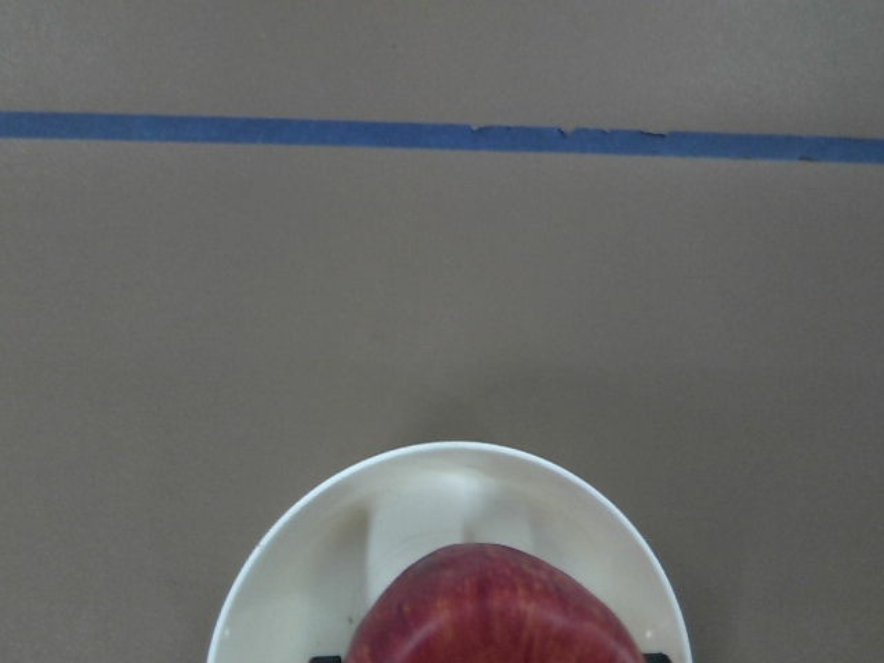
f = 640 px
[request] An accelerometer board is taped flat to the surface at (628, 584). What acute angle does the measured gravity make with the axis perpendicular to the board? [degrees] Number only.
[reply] 74
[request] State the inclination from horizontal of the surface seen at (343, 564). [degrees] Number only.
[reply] 19
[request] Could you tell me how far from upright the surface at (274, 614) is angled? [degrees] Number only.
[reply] 22
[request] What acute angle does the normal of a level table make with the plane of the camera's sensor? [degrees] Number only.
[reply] 83
